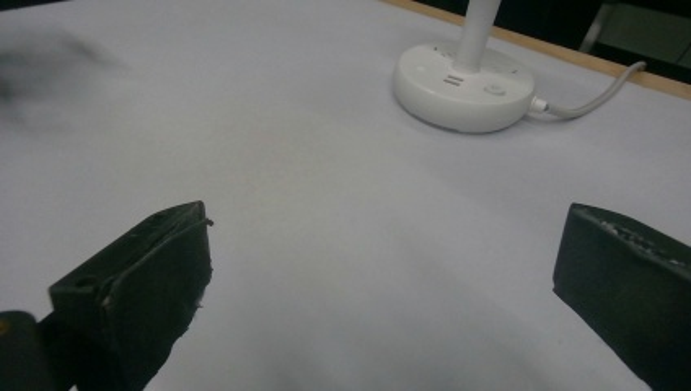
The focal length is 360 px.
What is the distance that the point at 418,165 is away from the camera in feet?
0.84

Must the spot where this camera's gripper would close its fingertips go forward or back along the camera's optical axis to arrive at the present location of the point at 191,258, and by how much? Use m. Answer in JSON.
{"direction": "back", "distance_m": 0.035}

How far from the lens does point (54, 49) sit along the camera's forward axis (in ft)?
1.16

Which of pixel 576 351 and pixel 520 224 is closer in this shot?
pixel 576 351

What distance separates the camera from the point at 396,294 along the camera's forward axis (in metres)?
0.18

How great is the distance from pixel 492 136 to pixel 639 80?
262mm

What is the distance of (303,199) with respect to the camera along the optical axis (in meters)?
0.23

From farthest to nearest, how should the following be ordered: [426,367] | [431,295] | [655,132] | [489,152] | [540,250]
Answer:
1. [655,132]
2. [489,152]
3. [540,250]
4. [431,295]
5. [426,367]

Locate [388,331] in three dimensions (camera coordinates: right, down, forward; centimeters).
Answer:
(2.1, 6.5, 16.9)

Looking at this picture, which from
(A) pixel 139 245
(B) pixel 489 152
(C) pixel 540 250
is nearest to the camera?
(A) pixel 139 245

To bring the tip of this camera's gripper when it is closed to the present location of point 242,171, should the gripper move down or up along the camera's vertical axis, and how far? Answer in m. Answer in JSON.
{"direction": "up", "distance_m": 0.022}

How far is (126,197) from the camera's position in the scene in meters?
0.22

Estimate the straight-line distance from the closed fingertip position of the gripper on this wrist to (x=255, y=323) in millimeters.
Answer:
94

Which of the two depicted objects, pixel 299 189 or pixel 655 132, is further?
pixel 655 132

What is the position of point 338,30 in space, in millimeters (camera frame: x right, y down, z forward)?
(-8, -197, 422)

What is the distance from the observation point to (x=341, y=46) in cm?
39.1

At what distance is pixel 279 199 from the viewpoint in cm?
22.6

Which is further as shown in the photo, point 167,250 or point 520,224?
point 520,224

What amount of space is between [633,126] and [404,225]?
246mm

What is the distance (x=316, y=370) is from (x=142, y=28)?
42.3 cm

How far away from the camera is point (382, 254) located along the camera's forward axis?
0.20 metres

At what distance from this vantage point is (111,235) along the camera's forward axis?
20.0 cm

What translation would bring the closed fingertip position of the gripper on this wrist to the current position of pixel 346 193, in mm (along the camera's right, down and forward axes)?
(-8, -8, 120)

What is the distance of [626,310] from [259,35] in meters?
0.42

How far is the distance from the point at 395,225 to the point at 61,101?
0.956 feet

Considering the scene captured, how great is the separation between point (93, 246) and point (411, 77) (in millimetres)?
247

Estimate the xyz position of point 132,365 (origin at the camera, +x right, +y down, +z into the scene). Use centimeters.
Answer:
(-3.7, 2.9, 6.1)
